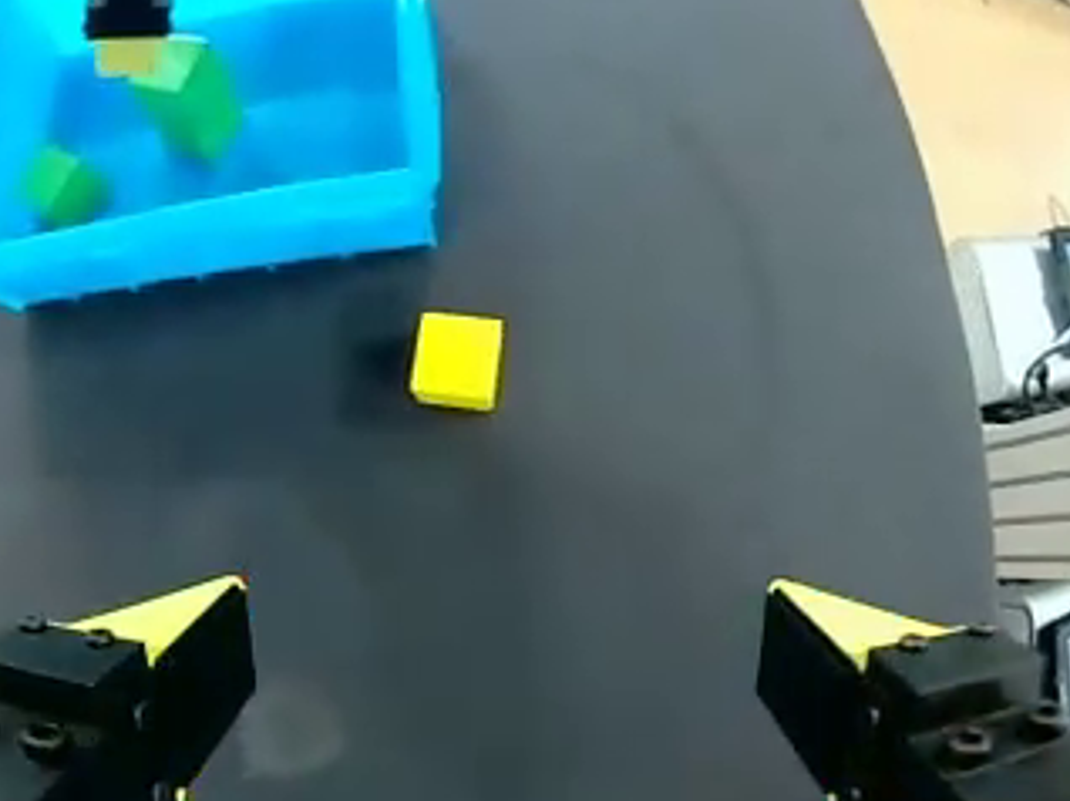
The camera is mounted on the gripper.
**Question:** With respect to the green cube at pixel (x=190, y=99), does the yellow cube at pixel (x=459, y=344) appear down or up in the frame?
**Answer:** Down

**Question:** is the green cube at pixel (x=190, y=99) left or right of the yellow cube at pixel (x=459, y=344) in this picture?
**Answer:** Left

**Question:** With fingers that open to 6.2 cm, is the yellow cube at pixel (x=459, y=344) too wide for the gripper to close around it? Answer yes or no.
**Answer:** No

